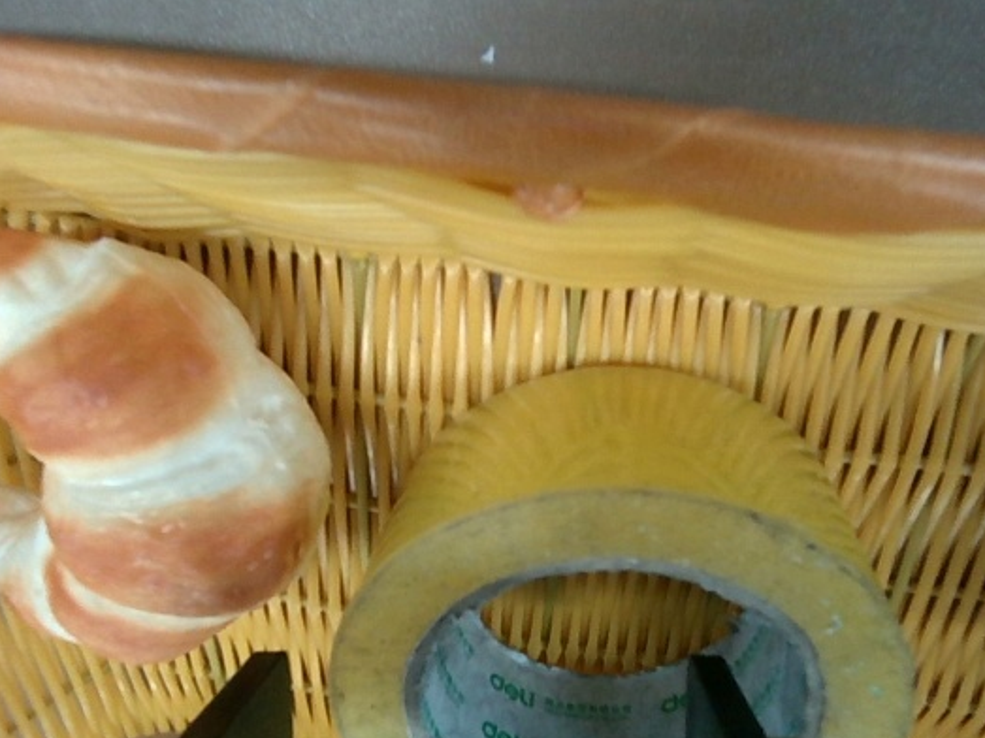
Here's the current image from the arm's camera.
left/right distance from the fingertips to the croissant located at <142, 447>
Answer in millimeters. left by 58 mm
